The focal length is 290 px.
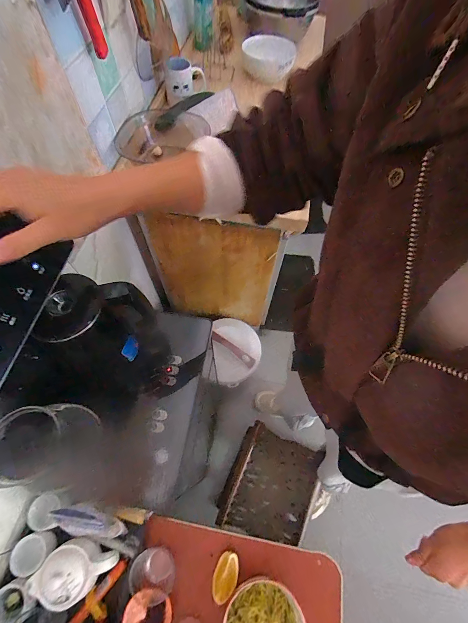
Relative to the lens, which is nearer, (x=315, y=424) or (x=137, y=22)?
(x=137, y=22)

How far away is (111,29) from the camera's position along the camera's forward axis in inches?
23.19

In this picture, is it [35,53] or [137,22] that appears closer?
[35,53]

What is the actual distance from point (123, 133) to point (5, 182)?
1.929 feet

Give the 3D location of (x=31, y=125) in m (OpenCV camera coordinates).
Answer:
(-0.323, -0.297, 0.457)

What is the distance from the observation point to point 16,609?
1.725ft

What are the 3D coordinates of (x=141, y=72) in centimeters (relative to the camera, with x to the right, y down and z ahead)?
(-23.5, -60.7, 72.7)

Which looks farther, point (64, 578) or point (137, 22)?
point (137, 22)

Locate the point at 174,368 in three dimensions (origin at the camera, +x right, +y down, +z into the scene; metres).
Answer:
(-0.109, 0.105, 0.527)

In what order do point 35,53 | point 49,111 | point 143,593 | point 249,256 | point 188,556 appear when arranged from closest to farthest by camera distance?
point 35,53, point 49,111, point 143,593, point 188,556, point 249,256

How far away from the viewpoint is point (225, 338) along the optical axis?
1.071m

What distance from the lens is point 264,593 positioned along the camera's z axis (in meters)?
0.542

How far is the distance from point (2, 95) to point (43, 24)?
148 millimetres

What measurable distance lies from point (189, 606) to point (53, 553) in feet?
0.932

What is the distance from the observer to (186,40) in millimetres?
1015

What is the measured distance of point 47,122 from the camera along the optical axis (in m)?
0.487

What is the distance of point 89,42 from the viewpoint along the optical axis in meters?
0.539

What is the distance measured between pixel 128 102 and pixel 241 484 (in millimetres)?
1067

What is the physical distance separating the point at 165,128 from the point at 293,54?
539mm

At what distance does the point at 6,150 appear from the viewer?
423 millimetres

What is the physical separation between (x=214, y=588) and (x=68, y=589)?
26.8 cm

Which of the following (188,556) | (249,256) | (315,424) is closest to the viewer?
(188,556)

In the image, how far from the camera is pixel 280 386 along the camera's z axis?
1.215 meters
